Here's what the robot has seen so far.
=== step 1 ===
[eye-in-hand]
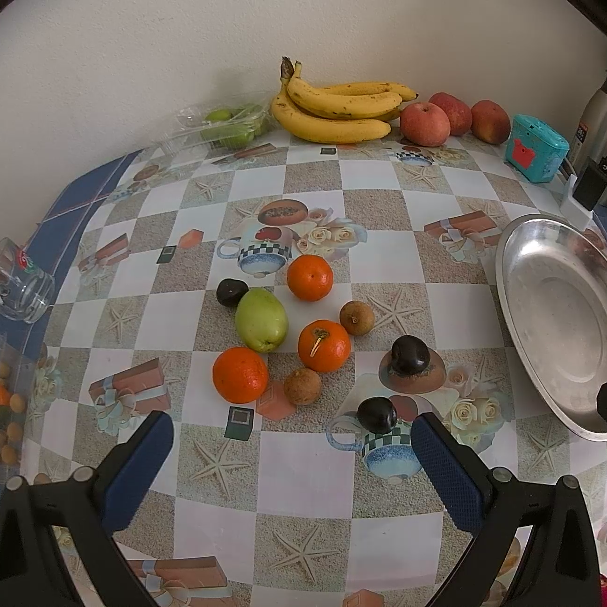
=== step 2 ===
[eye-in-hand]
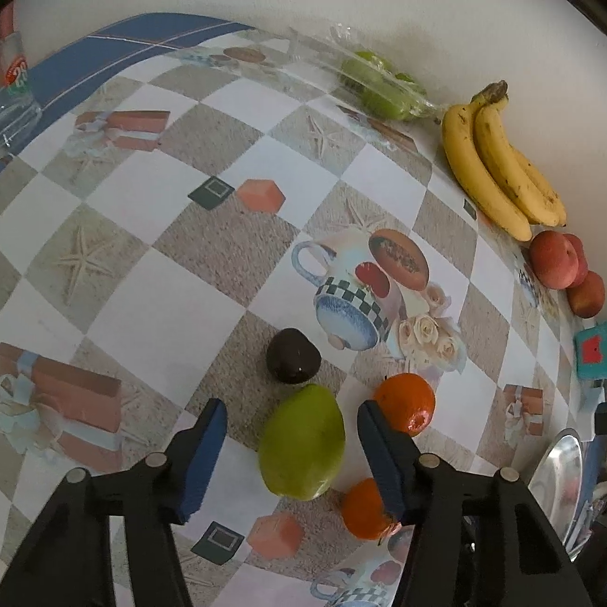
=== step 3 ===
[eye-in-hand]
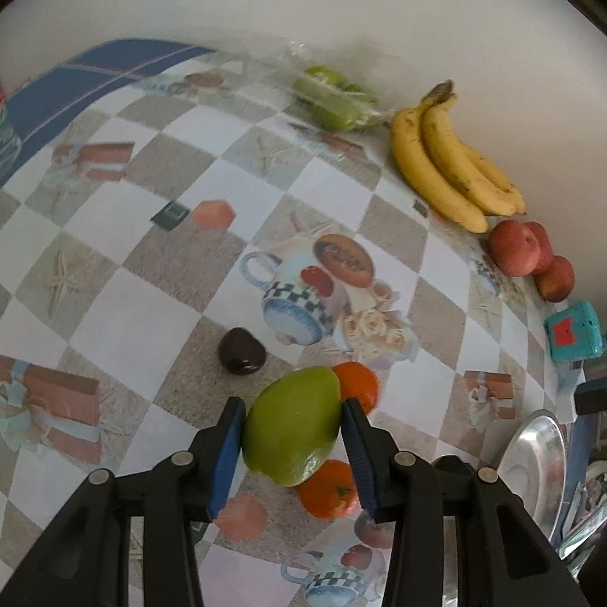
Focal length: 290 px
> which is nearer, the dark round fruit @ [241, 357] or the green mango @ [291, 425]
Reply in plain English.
The green mango, it seems.
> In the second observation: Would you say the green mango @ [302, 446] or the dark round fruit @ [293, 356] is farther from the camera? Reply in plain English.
The dark round fruit is the farther one.
